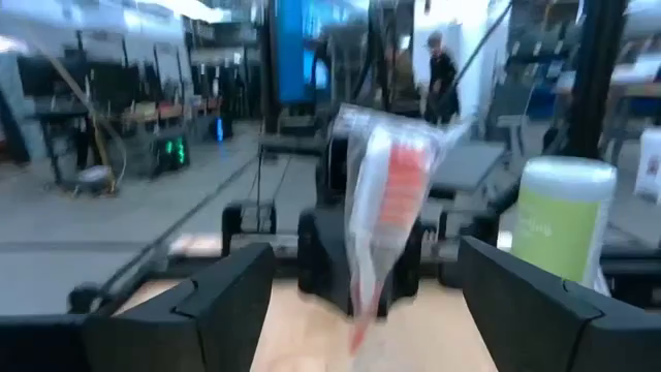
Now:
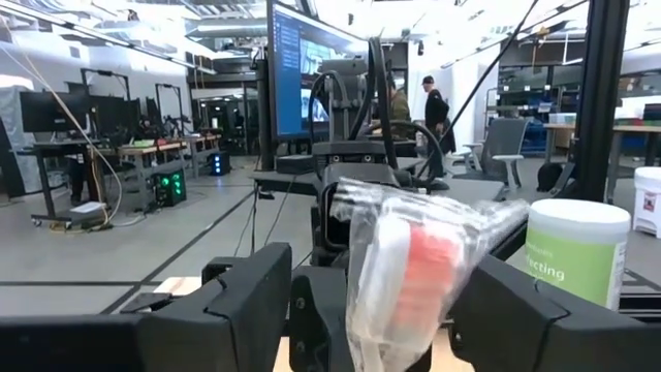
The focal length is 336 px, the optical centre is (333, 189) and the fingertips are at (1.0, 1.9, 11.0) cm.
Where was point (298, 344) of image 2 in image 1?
[305, 272]
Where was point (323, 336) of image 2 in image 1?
[327, 265]
